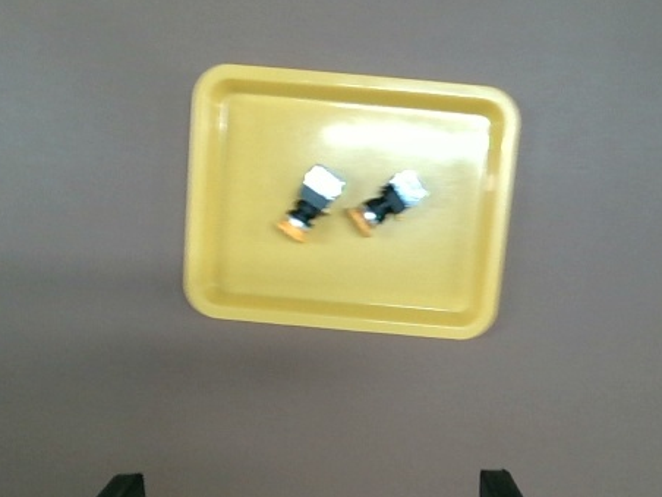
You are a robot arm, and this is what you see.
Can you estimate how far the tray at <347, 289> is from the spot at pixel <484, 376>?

That's roughly 183 mm.

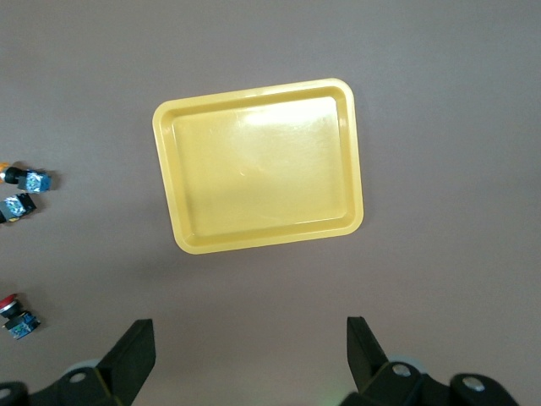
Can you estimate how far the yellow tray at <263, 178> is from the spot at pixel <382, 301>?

That's roughly 327 mm.

